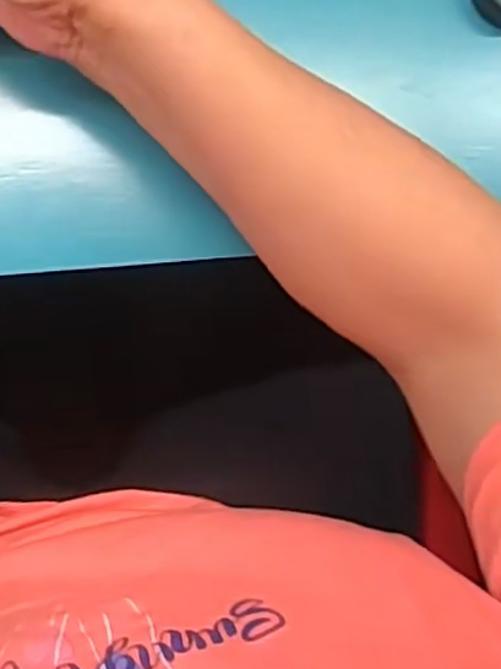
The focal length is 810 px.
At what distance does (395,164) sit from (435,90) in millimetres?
107

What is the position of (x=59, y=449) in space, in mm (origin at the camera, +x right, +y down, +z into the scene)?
(-141, 83, 587)

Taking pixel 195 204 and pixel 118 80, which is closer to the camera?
pixel 118 80

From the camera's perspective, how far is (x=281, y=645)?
0.30 m

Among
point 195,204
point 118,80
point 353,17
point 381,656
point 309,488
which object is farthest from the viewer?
point 309,488

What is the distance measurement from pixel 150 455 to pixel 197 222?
274 mm

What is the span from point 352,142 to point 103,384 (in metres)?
0.33

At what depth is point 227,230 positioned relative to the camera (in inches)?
14.06

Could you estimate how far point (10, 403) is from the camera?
579 millimetres

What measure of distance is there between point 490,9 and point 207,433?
0.32 metres

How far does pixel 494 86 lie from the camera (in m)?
0.42

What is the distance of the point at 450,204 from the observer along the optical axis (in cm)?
32.3

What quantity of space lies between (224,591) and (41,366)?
291 mm

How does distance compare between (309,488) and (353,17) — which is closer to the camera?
(353,17)

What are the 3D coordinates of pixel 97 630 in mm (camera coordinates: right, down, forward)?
(-63, 118, 328)

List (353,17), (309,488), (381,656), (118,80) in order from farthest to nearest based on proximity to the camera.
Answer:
(309,488) → (353,17) → (118,80) → (381,656)

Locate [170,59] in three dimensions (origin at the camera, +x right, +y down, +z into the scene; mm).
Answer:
(-31, -105, 304)

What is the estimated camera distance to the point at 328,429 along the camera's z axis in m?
0.56

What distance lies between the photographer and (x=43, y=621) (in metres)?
0.33

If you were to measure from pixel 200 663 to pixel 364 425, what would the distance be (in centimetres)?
26.8

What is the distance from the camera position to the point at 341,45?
40.2 centimetres

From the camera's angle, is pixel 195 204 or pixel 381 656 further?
pixel 195 204

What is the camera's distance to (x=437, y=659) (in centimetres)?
27.9
